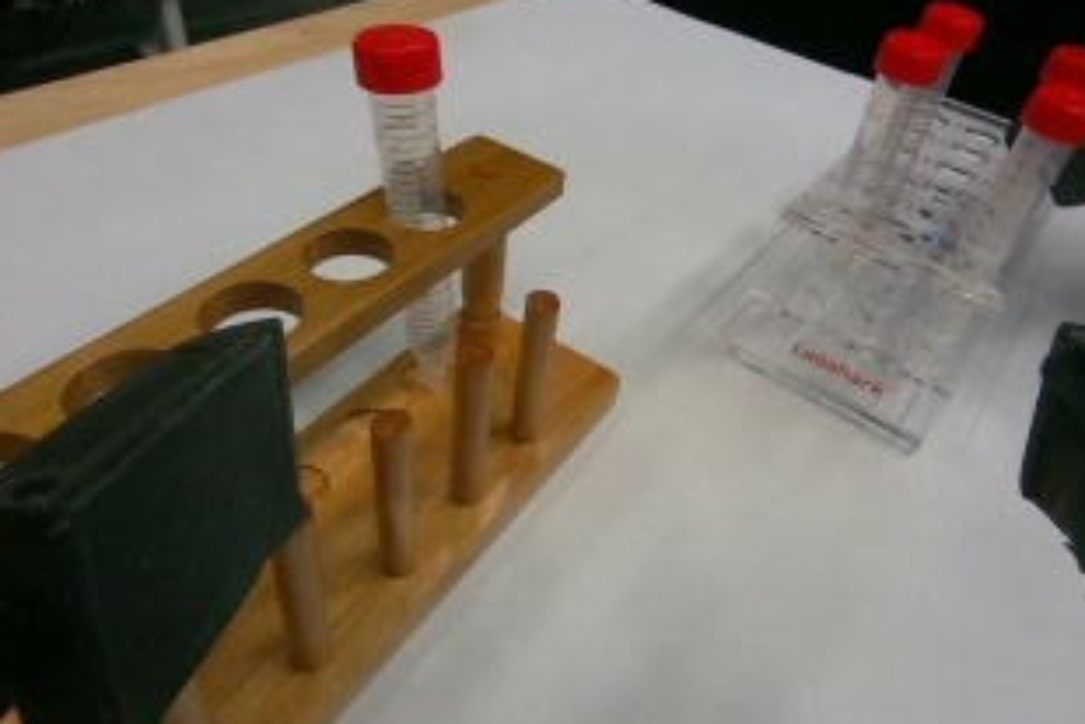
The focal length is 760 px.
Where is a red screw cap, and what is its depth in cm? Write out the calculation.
Pixel: (393, 50)
Opposite edges: (355, 59), (439, 59)
Apparent span = 439 - 355 = 84 px
Actual span ~ 2.0 cm
Distance = focal length * actual span / apparent span = 760 * 2.0 / 84 = 18.1 cm
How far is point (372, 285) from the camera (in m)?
0.185
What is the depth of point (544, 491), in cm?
24.9
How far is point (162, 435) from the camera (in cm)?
6.2
